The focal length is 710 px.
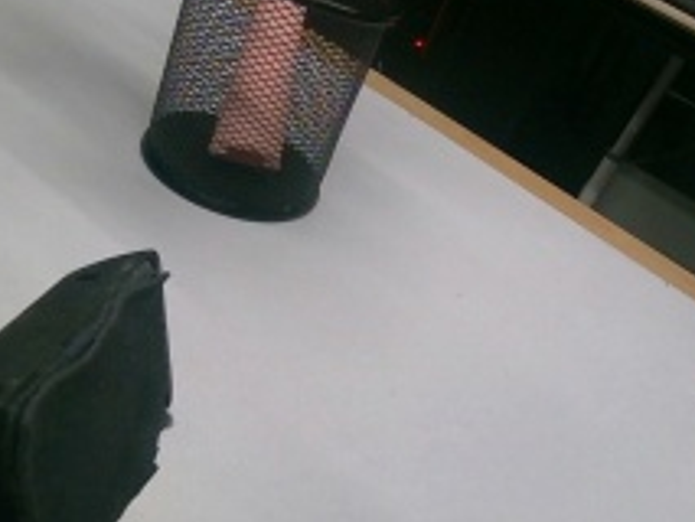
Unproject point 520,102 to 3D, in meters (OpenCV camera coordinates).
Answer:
(0.454, -0.414, 1.820)

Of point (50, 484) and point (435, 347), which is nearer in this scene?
point (50, 484)

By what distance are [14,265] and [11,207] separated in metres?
0.032

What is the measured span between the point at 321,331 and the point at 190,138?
0.097m

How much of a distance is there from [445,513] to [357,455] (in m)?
0.032

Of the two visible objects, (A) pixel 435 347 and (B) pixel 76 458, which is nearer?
(B) pixel 76 458

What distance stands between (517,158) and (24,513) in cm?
188.5

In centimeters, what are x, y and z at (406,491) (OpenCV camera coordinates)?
(1.8, 7.0, 21.7)

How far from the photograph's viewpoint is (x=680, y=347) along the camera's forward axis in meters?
0.360

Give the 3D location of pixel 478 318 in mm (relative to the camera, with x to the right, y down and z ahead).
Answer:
(58, 25, 311)

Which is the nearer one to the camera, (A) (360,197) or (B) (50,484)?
(B) (50,484)

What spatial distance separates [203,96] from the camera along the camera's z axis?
0.923 ft

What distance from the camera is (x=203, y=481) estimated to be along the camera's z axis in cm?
19.4

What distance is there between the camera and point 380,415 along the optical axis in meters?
0.239

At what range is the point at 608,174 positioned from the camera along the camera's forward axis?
5.512ft

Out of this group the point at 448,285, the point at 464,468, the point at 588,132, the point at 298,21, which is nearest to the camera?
the point at 464,468

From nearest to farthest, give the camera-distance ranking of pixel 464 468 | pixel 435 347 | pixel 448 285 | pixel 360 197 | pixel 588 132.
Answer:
pixel 464 468
pixel 435 347
pixel 448 285
pixel 360 197
pixel 588 132

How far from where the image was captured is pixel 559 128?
5.786 ft

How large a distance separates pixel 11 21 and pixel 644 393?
0.363m

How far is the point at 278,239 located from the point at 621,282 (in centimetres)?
21.2

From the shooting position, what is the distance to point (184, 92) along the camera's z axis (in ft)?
0.941

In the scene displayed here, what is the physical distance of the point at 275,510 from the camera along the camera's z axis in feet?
0.639

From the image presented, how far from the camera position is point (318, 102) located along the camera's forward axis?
0.284m
